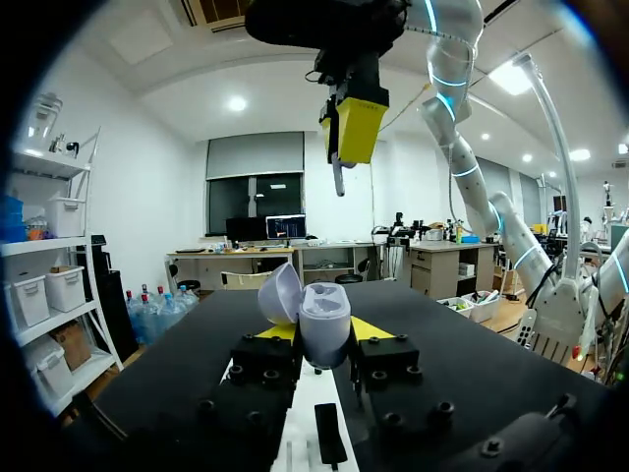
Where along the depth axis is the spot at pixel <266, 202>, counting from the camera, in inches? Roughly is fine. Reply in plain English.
The spot at pixel <266, 202> sits 115 inches from the camera.
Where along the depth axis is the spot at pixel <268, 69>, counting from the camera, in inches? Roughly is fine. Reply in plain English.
The spot at pixel <268, 69> sits 55 inches from the camera.
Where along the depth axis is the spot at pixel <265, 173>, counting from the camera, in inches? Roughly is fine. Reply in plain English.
The spot at pixel <265, 173> sits 112 inches from the camera.
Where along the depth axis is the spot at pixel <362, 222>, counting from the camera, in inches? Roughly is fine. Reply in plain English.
The spot at pixel <362, 222> sits 115 inches from the camera.
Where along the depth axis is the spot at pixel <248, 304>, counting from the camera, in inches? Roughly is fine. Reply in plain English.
The spot at pixel <248, 304> sits 21 inches from the camera.
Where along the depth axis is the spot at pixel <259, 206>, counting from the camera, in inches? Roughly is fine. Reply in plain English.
The spot at pixel <259, 206> sits 114 inches from the camera.
